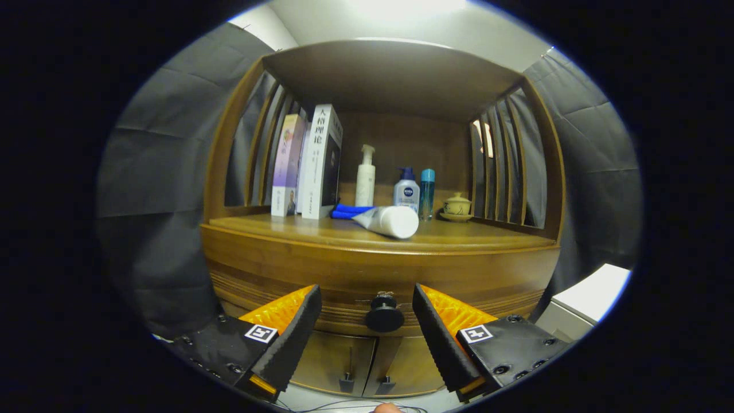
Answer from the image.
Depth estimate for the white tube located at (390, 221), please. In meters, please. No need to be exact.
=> 0.21
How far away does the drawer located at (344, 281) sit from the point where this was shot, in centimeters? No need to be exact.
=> 18
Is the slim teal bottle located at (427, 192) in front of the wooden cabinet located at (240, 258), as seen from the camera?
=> no
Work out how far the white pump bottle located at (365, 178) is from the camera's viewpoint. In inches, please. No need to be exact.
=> 17
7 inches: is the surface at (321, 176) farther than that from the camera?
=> yes
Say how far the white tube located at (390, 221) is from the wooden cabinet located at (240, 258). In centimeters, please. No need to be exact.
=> 19
